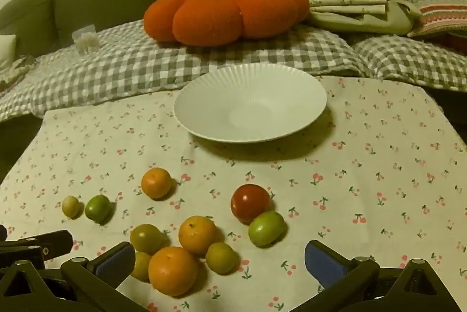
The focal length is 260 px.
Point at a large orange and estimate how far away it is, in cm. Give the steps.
Position in the image: (172, 271)
Edge pixels: (151, 257), (194, 284)
Size in the image = √((194 - 151)² + (284 - 257)²) = 51 px
True size ≈ 4.3 cm
Depth = focal length × true size / size in the image = 260 × 4.3 / 51 = 21.9 cm
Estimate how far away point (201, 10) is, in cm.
39.2
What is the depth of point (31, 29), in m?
0.83
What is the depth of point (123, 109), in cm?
46.0
